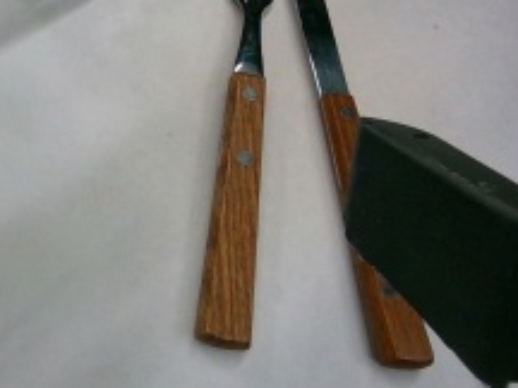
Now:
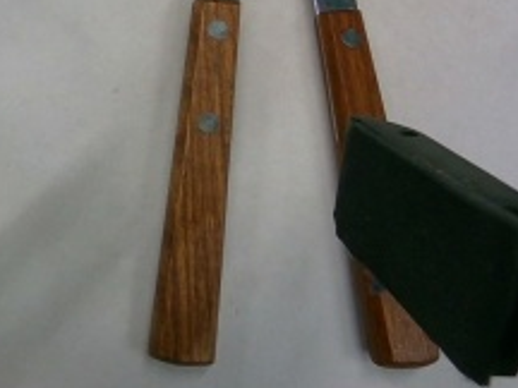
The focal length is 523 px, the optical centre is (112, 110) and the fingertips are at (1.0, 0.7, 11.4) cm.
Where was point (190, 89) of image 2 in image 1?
[230, 133]
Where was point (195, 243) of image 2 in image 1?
[235, 245]
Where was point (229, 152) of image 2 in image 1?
[259, 184]
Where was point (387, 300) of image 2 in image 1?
[394, 305]
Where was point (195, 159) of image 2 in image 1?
[235, 183]
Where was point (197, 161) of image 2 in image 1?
[236, 184]
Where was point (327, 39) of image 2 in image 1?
[329, 112]
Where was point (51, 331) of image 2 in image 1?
[112, 314]
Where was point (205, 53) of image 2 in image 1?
[240, 109]
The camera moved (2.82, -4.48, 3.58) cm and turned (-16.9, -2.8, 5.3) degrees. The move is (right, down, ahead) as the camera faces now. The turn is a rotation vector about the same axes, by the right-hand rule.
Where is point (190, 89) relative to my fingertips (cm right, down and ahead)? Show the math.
Match in image 1: (230, 133)
Lens distortion: small
With the camera's turn undone = (230, 133) rotated by (16.9, 2.8, -5.3) degrees = (256, -38)
Shift in y = -38 − 89 = -127 px
Pixels from centre = -38 − 110 = -148 px
Depth = (focal length × move down − pixels from centre × move ahead) ÷ shift = (523 × (-4.48) − (-148) × 3.58) ÷ (-127) = (-2343.04 − (-529.84)) ÷ (-127) = -1813.2 ÷ (-127) = 14.3 cm
Right of the camera = (x − centre x) × depth ÷ focal length = (190 − 112) × 14.3 ÷ 523 = 2.1 cm
Down from the camera = (y − centre y) × depth ÷ focal length = (89 − 110) × 14.3 ÷ 523 = -0.6 cm
Offset = (right, down, depth) − fingertips = (2.1, -0.6, 14.3) − (1.0, 0.7, 11.4) = (1.1, -1.3, 2.9) cm
Between the fingers? no
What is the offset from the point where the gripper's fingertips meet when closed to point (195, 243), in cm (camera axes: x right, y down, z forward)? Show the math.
Match in image 1: (235, 245)
Lens distortion: small
With the camera's turn undone = (235, 245) rotated by (16.9, 2.8, -5.3) degrees = (263, 76)
Shift in y = 76 − 243 = -167 px
Pixels from centre = 76 − 110 = -34 px
Depth = (focal length × move down − pixels from centre × move ahead) ÷ shift = (523 × (-4.48) − (-34) × 3.58) ÷ (-167) = (-2343.04 − (-121.72)) ÷ (-167) = -2221.32 ÷ (-167) = 13.3 cm
Right of the camera = (x − centre x) × depth ÷ focal length = (195 − 112) × 13.3 ÷ 523 = 2.1 cm
Down from the camera = (y − centre y) × depth ÷ focal length = (243 − 110) × 13.3 ÷ 523 = 3.4 cm
Offset = (right, down, depth) − fingertips = (2.1, 3.4, 13.3) − (1.0, 0.7, 11.4) = (1.1, 2.7, 1.9) cm
Between the fingers? no
